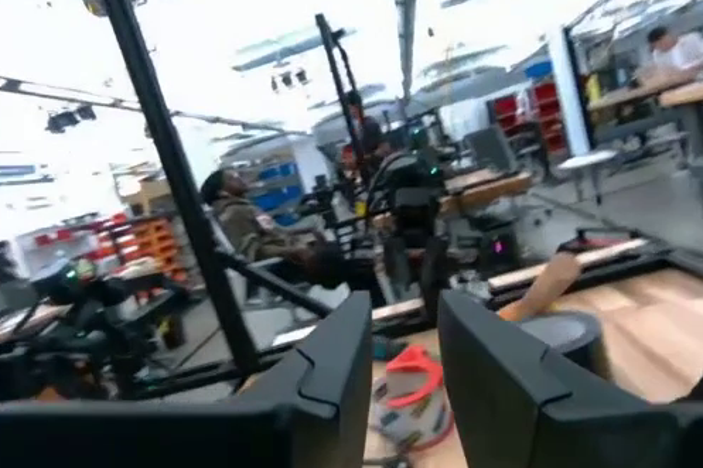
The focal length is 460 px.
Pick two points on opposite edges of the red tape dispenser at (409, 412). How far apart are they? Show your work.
True span ≈ 10.8 cm
Edges: (397, 357), (417, 449)
Apparent span = √((417 − 397)² + (449 − 357)²) = 94 px
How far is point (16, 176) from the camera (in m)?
4.600
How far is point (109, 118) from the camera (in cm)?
497.9
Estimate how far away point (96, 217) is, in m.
4.737
